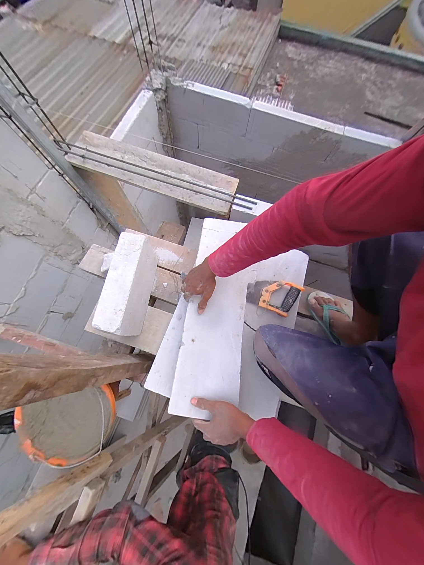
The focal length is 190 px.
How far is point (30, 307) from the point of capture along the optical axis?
3.033ft

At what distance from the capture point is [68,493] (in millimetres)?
514

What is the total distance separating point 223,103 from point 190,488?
2.12m

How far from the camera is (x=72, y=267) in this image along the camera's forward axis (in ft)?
3.56

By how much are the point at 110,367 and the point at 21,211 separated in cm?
75.5

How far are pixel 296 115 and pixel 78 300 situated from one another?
185.9cm

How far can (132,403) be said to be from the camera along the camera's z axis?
2097 mm

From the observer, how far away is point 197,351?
1.716 feet

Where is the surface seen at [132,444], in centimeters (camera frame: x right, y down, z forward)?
(-34.6, 70.5, 80.8)

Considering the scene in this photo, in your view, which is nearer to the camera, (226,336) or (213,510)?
(226,336)

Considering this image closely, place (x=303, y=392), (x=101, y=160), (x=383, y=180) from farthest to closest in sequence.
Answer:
(x=101, y=160) > (x=303, y=392) > (x=383, y=180)

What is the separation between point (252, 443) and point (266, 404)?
0.895 feet

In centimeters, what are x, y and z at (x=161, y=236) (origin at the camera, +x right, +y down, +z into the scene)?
(-23.2, -21.1, 85.9)

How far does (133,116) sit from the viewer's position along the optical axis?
1.12 meters

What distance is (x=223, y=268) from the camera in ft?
1.46

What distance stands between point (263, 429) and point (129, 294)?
0.45 metres

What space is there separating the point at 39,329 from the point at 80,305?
0.26m

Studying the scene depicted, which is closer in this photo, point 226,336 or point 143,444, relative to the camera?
point 226,336

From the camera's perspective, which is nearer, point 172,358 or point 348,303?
point 172,358

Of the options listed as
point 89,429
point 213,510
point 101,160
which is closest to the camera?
point 89,429

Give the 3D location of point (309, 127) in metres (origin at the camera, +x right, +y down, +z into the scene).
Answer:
(0.633, -1.008, 1.208)

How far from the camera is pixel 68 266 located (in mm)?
1051

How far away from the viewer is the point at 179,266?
0.76 m
